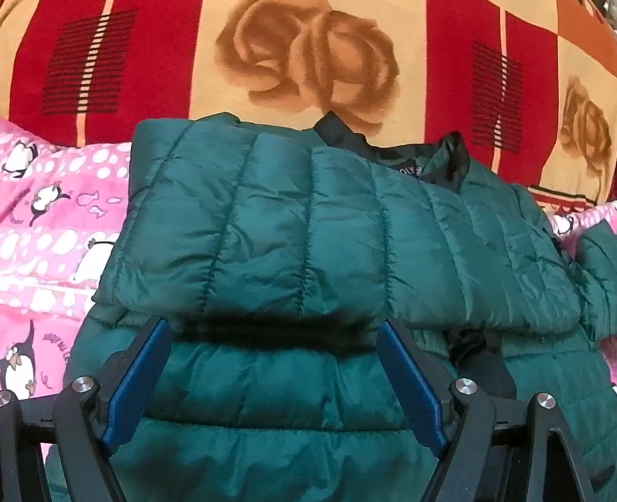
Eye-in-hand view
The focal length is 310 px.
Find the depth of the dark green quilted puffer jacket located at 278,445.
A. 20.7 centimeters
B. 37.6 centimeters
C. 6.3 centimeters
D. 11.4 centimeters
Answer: D.
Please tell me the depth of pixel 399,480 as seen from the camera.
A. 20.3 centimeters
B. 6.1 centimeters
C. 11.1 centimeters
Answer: C.
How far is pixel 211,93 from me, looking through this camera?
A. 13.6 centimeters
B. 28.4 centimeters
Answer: B.
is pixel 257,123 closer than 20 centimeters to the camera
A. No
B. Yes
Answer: A.
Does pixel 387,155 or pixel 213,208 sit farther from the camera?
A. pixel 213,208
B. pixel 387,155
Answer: B.
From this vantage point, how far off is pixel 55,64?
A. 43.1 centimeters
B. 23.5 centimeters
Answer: B.
